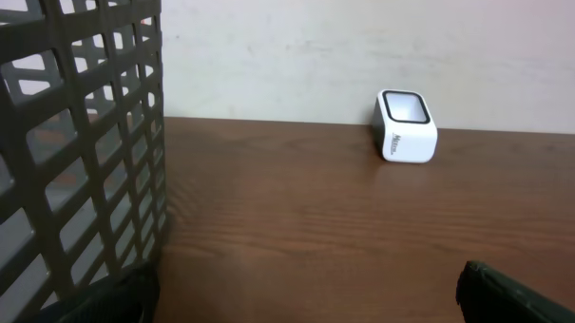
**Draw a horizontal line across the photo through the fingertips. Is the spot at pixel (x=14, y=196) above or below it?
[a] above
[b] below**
a

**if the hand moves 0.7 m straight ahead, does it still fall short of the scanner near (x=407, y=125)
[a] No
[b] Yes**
a

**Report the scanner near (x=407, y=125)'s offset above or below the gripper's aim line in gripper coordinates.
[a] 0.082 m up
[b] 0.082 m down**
b

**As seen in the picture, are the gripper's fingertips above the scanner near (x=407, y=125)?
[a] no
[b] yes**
a

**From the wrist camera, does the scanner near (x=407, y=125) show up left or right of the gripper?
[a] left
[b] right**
b

